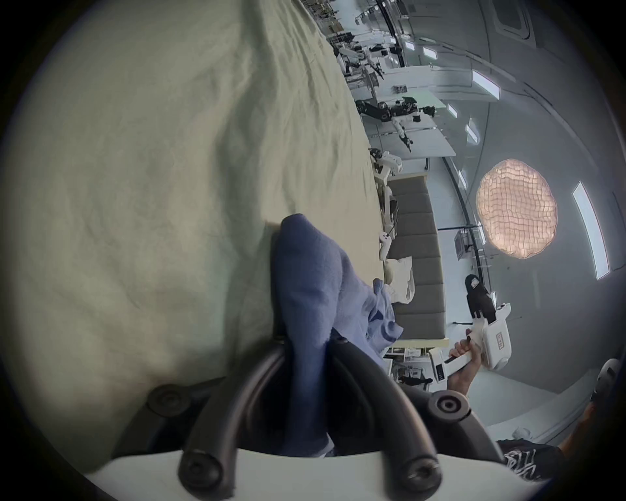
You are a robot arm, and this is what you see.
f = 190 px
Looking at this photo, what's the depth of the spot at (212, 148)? 7.3 cm
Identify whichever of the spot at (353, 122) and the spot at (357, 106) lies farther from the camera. The spot at (357, 106)
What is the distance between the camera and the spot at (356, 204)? 38.2 cm
